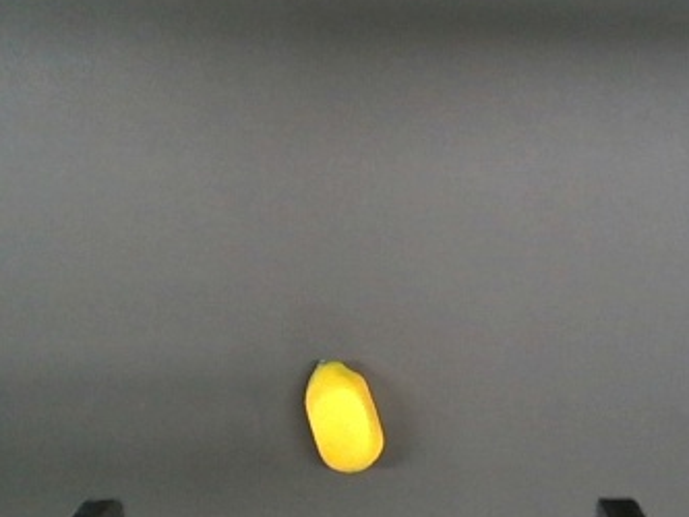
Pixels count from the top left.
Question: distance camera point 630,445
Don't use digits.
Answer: Sixty centimetres.

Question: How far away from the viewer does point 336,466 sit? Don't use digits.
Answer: Fifty-eight centimetres.

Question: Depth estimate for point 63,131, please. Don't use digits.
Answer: Sixty centimetres.

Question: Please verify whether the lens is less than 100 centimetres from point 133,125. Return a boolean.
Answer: True

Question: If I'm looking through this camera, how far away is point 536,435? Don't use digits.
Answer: Sixty-one centimetres.

